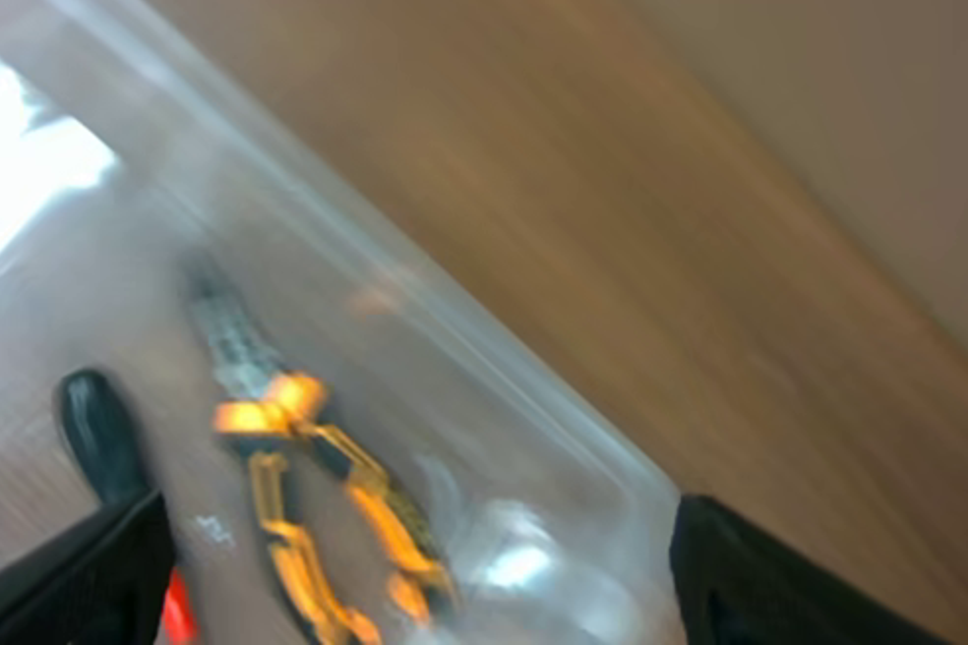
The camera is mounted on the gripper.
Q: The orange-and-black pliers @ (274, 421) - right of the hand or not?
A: No.
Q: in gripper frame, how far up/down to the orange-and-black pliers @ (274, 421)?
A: 2.9 in down.
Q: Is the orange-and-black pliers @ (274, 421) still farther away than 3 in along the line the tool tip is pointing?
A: Yes.
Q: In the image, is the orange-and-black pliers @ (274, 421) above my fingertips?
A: Yes.
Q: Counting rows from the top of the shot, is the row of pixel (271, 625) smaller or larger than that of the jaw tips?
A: Larger.
